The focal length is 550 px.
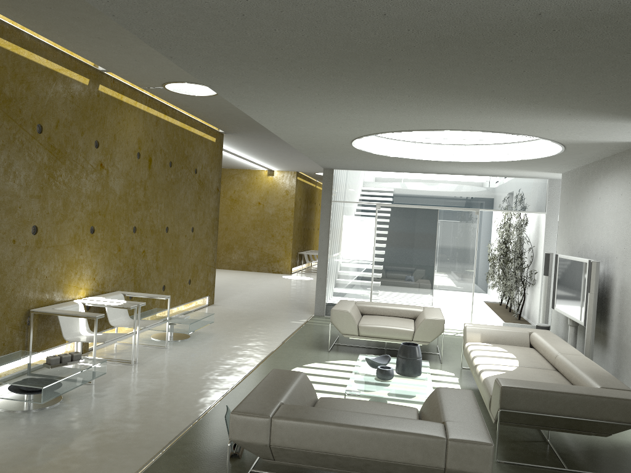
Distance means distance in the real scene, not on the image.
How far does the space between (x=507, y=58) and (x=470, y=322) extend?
7068mm

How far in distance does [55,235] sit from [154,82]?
2.27 m

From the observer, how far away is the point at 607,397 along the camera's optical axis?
3.93m

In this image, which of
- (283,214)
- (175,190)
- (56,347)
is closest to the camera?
(56,347)

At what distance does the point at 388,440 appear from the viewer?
3.00 meters

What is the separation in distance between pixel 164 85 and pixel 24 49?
190cm

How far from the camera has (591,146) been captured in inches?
231

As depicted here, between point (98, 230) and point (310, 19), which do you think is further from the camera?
point (98, 230)

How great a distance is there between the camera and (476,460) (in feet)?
9.58

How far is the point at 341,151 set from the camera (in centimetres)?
757

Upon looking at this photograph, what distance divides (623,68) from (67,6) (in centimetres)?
405

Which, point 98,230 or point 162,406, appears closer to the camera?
point 162,406

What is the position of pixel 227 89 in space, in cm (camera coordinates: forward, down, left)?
(431, -116, 69)

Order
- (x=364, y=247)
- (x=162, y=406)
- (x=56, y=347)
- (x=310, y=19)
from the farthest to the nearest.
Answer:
(x=364, y=247), (x=56, y=347), (x=162, y=406), (x=310, y=19)

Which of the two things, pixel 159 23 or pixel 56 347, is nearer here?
pixel 159 23

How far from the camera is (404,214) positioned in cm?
971

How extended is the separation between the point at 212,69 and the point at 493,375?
3.52 m

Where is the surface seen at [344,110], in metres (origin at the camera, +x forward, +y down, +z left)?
(4.83, -1.11, -0.25)

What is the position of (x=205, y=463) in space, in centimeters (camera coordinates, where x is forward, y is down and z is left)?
(375, 156, 75)

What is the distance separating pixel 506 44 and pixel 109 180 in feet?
17.0

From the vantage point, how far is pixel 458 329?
953cm

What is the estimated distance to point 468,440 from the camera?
2.95 metres

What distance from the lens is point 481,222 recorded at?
1542cm
